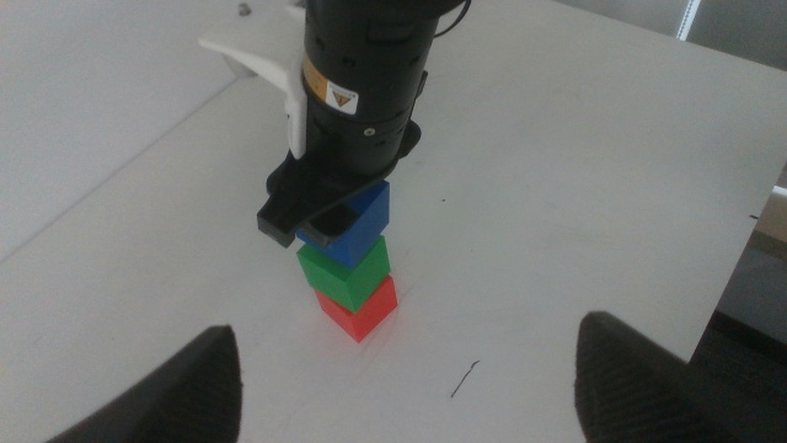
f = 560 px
sideways offset of the green cube at pixel <348, 284> from fingertips ... 3.7 centimeters left
the thin dark scratch at pixel <476, 361> sideways distance from gripper ... 6.8 centimeters right
